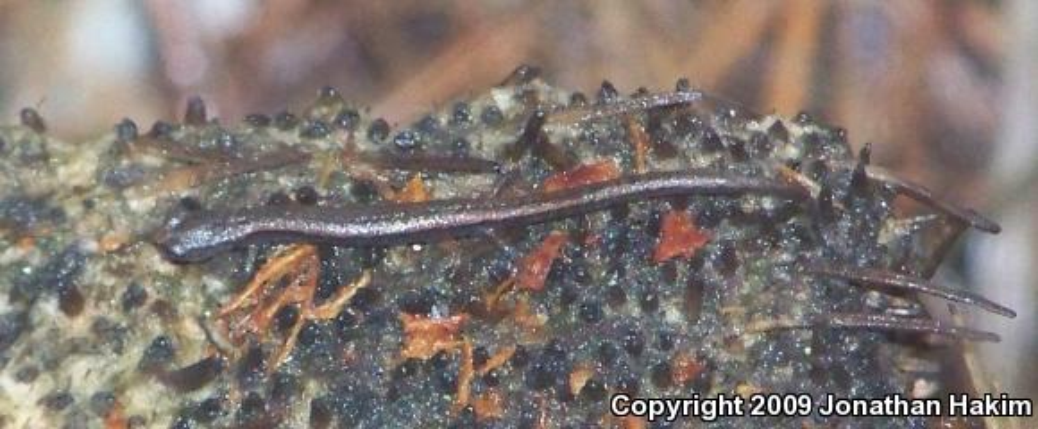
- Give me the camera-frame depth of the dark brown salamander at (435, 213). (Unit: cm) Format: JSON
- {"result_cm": 13.5}
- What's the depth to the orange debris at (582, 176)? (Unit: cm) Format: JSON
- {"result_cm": 14.2}
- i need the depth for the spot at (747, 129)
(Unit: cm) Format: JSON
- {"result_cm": 14.8}
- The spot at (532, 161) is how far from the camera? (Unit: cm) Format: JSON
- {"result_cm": 14.2}
